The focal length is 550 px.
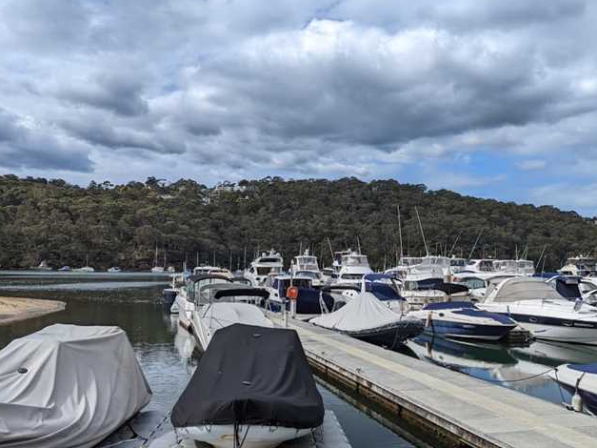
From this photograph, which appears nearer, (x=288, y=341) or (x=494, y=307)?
(x=288, y=341)

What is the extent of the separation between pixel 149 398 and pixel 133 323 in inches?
848

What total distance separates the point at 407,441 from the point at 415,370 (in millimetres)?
4114

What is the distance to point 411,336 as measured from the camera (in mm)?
20572

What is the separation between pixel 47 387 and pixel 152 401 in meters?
5.41

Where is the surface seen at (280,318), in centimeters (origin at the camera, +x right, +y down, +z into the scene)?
(-79, 422, 2434)

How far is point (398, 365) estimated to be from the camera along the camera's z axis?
15.4 metres

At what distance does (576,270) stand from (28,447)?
197ft

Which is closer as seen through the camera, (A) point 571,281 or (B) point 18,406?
(B) point 18,406

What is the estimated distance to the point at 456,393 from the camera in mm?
11869

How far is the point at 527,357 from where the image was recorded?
21.1m

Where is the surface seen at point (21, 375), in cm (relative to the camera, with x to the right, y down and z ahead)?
(-433, 237, 869)

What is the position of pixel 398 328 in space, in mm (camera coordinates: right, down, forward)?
(3703, 3872, 20190)

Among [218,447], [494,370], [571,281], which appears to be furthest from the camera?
[571,281]

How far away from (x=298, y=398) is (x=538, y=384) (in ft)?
36.0

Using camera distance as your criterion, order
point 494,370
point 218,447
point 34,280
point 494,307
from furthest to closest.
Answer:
1. point 34,280
2. point 494,307
3. point 494,370
4. point 218,447

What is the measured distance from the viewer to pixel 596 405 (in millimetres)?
10826

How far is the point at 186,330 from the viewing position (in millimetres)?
28967

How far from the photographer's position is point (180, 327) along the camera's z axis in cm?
3034

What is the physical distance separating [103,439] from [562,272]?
5717cm

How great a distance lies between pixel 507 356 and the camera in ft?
70.7

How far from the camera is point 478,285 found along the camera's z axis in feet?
125

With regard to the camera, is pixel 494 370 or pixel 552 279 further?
pixel 552 279
